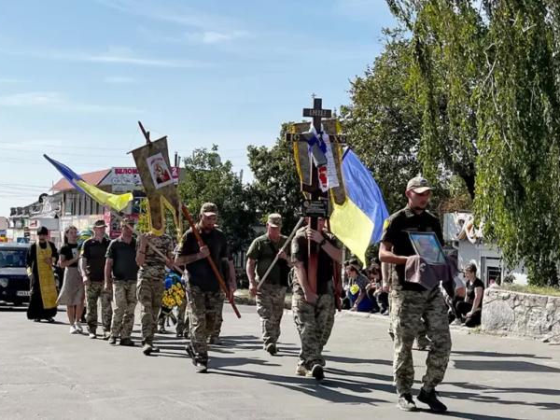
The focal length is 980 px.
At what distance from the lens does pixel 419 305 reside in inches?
340

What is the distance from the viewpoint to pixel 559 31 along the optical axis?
15269mm

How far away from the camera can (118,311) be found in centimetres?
1465

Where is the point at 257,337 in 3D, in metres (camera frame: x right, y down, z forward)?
(-0.39, 2.19, 16.78)

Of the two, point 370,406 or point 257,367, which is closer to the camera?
point 370,406

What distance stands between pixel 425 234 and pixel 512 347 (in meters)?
6.39

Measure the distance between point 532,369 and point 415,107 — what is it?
13.0 meters

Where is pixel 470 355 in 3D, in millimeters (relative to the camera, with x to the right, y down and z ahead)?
(2651, 2017, 13633)

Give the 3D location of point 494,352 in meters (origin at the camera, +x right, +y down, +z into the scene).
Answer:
(3.03, 2.01, 13.89)

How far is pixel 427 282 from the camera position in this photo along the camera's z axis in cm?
846

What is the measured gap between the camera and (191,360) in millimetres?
12437

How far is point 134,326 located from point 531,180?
26.4 ft

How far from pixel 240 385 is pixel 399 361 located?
223 cm

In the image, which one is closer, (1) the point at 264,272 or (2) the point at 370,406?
(2) the point at 370,406

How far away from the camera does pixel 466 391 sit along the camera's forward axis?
1004cm

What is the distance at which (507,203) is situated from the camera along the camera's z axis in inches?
649

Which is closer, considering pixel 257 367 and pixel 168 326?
pixel 257 367

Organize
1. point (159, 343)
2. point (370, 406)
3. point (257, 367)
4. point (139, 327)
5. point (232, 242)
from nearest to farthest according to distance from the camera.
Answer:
point (370, 406) < point (257, 367) < point (159, 343) < point (139, 327) < point (232, 242)

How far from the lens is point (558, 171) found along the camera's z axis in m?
16.1

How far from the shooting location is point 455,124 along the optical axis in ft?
60.6

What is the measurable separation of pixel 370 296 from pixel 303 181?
486 inches

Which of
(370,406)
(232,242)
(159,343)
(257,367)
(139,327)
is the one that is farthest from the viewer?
(232,242)

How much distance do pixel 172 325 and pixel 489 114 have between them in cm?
789
